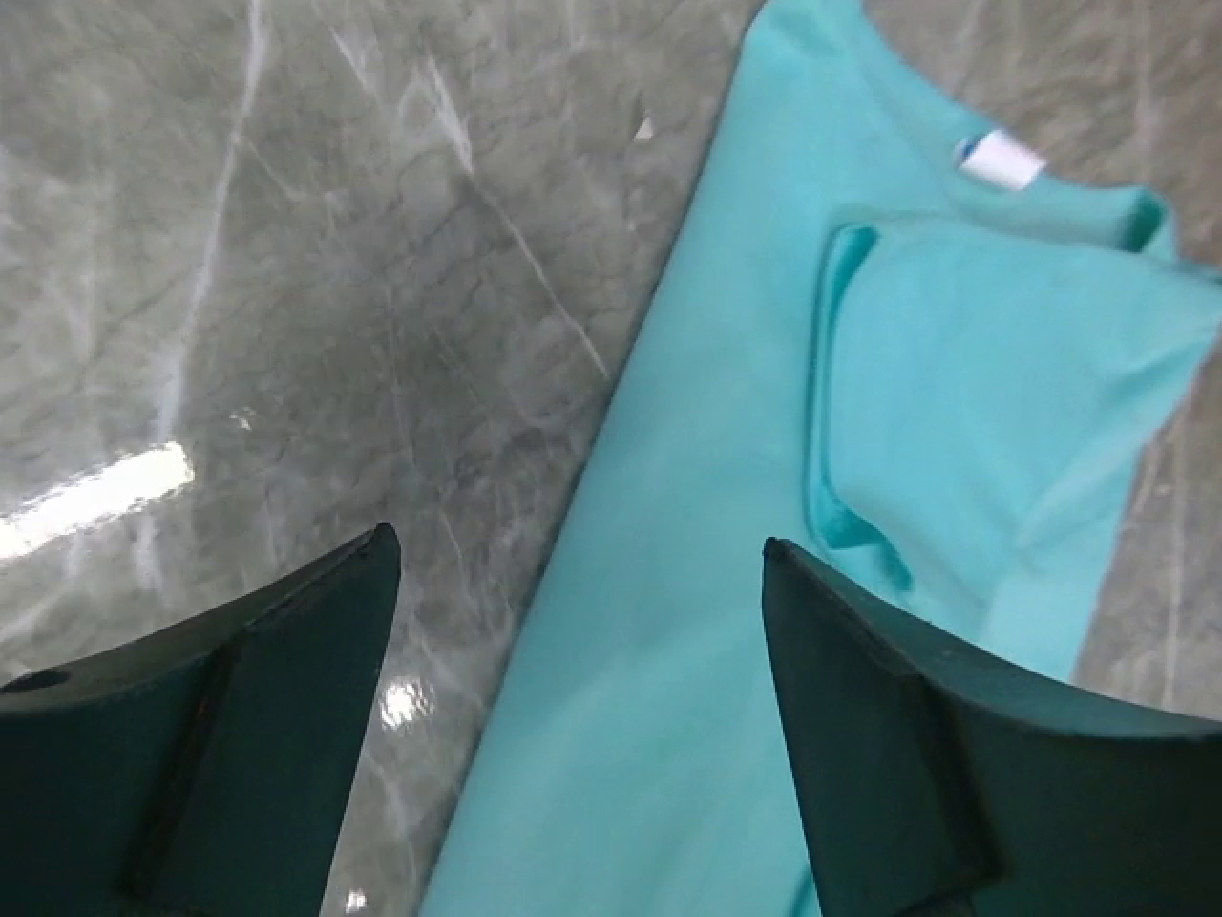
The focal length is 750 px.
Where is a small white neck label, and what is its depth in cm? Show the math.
Position in the image: (999, 161)
Opposite edges: (970, 141), (1030, 183)
Apparent span = √((1030 − 970)² + (183 − 141)²) = 73 px
Physical span ≈ 2.7 cm
Depth = focal length × physical span / apparent span = 750 × 2.7 / 73 = 27.7 cm
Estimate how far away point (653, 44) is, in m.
0.23
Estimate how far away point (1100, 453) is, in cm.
29.9
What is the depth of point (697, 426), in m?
0.25
